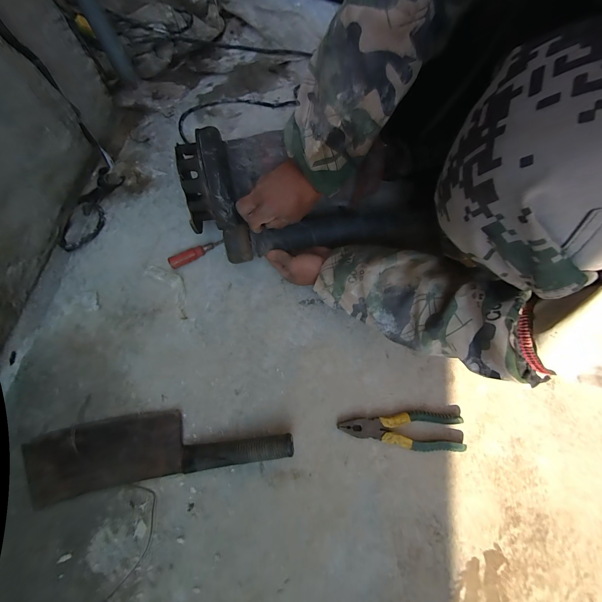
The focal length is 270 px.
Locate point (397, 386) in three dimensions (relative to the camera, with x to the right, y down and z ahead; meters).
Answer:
(0.161, 0.144, 0.450)

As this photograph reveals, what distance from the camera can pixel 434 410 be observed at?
0.43 metres

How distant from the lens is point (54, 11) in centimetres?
46.1

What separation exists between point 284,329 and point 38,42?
61.3cm

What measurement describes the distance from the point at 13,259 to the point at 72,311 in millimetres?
127

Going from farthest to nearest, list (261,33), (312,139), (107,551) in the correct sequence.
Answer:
(261,33), (107,551), (312,139)

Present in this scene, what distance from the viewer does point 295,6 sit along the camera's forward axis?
0.75 m

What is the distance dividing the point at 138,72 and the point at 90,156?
0.29 metres

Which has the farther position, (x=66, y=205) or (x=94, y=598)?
(x=66, y=205)

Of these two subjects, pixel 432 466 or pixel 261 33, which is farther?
pixel 261 33

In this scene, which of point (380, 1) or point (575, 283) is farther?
point (380, 1)

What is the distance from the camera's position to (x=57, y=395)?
0.42m

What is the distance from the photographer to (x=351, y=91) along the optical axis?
276mm

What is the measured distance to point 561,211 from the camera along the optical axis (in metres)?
0.14

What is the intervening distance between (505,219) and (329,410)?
35.8 centimetres

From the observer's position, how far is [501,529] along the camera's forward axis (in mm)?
389

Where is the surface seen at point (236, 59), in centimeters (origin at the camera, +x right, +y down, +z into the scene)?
(-16.7, -62.4, 69.2)

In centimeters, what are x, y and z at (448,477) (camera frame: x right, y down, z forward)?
(22.4, 26.8, 40.8)

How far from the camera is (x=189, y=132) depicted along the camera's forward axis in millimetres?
601

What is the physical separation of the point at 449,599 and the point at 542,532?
0.536 ft

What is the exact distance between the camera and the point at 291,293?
1.617ft

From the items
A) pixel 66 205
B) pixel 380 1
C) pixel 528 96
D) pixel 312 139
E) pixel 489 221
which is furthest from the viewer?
pixel 66 205

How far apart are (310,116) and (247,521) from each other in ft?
1.80
